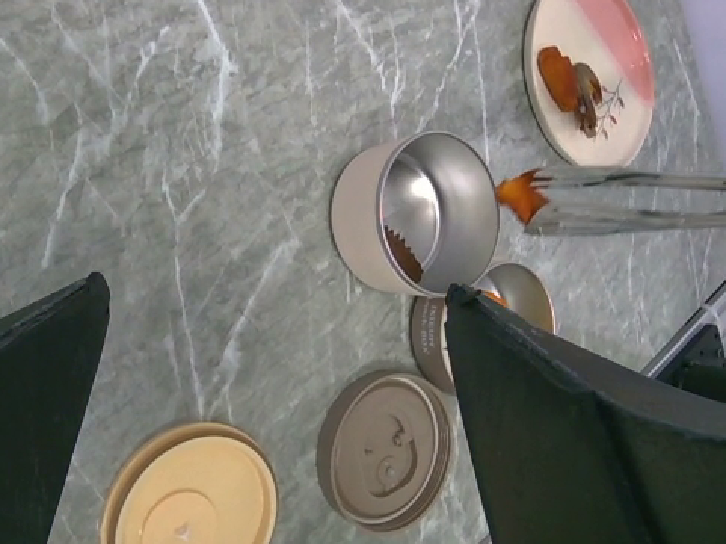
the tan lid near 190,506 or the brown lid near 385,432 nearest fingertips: tan lid
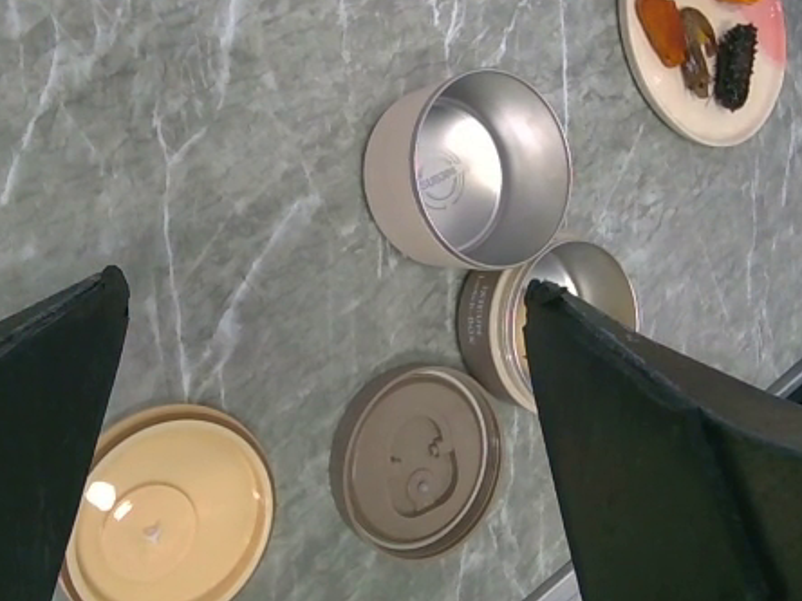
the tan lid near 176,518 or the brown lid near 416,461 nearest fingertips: tan lid
